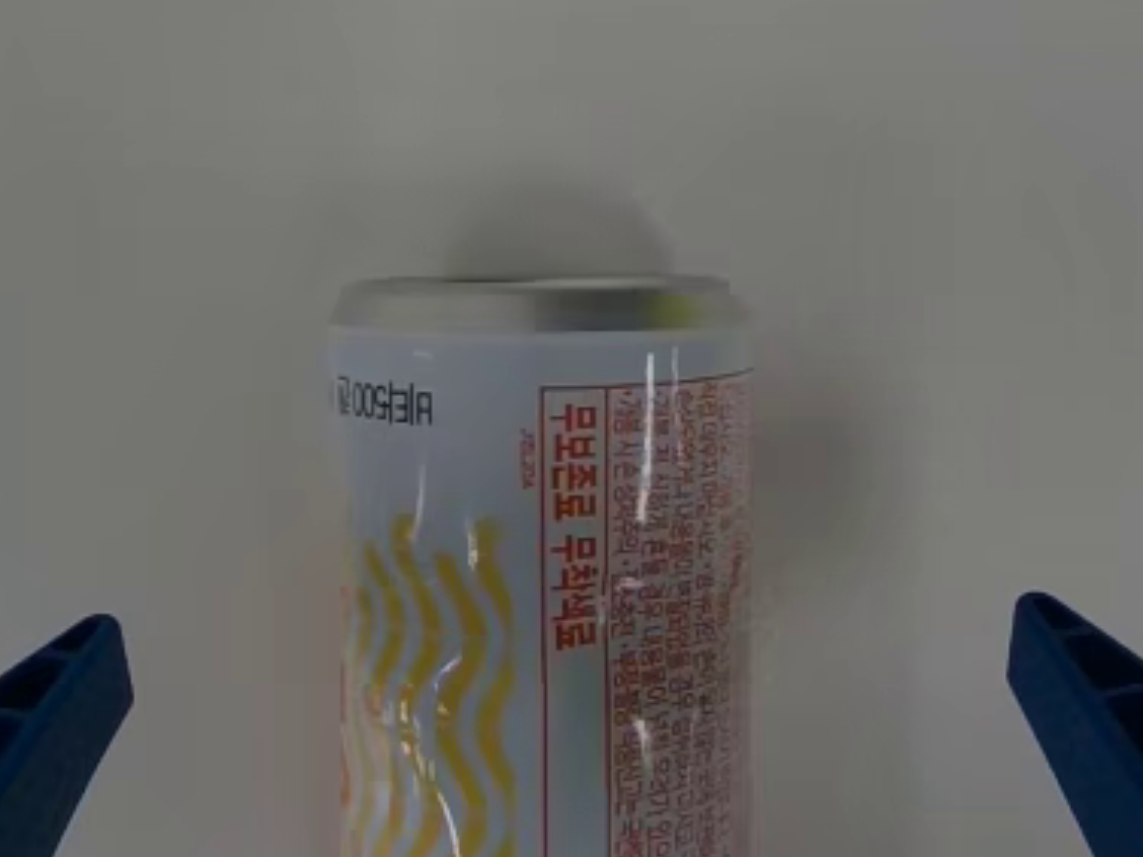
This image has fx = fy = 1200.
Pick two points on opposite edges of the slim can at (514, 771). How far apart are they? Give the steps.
Physical span ≈ 4.6 cm
Edge pixels: (345, 774), (743, 768)
Apparent span = sqrt((743 - 345)^2 + (774 - 768)^2) = 398 px
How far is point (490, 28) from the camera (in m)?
0.173
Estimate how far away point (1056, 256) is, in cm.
18.1
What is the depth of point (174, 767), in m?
0.172
